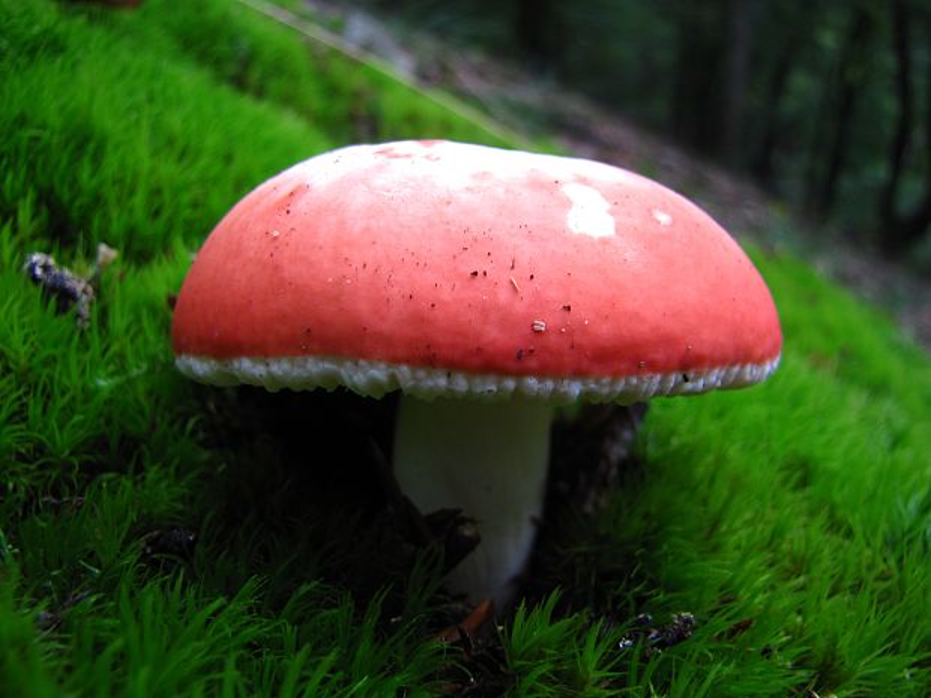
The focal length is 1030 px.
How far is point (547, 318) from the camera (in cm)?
12.1
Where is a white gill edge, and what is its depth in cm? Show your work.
Pixel: (460, 382)
Endpoints: (180, 368), (766, 377)
Size in pixels = sqrt((766 - 180)^2 + (377 - 368)^2) = 586 px
True size ≈ 7.0 cm
Distance from the camera = focal length * true size / size in pixels = 1030 * 7.0 / 586 = 12.3 cm
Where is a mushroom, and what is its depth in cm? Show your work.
Pixel: (475, 312)
Endpoints: (182, 290), (777, 330)
Size in pixels = sqrt((777 - 182)^2 + (330 - 290)^2) = 596 px
True size ≈ 7.5 cm
Distance from the camera = focal length * true size / size in pixels = 1030 * 7.5 / 596 = 13.0 cm
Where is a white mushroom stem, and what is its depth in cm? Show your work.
Pixel: (478, 479)
Endpoints: (454, 400), (512, 598)
Size in pixels = sqrt((512 - 454)^2 + (598 - 400)^2) = 206 px
True size ≈ 3.3 cm
Distance from the camera = focal length * true size / size in pixels = 1030 * 3.3 / 206 = 16.5 cm
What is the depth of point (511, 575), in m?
0.170
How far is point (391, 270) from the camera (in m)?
0.123
